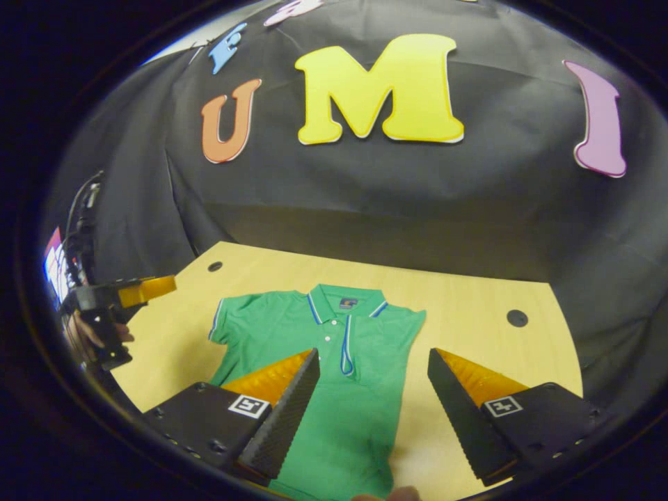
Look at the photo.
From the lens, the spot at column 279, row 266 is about 62.7 centimeters away.
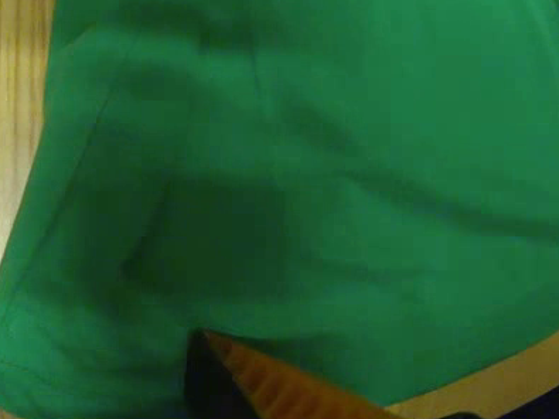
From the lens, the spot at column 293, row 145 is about 14.7 centimeters away.
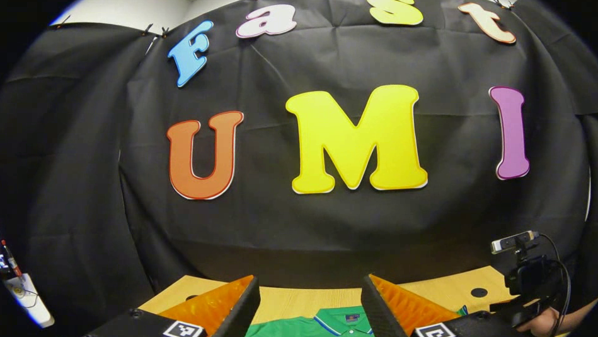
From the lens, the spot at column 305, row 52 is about 46.2 centimeters away.
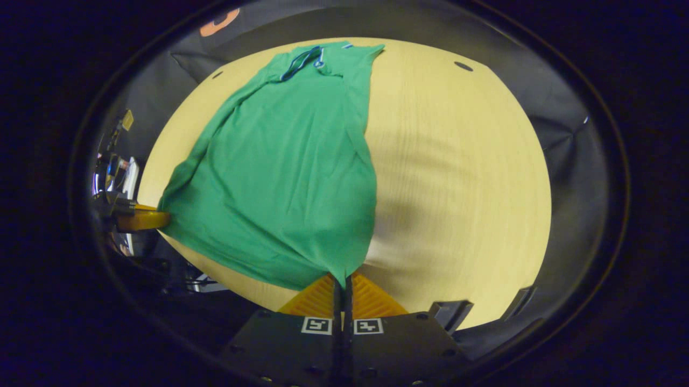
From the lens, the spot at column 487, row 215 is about 15.0 centimeters away.
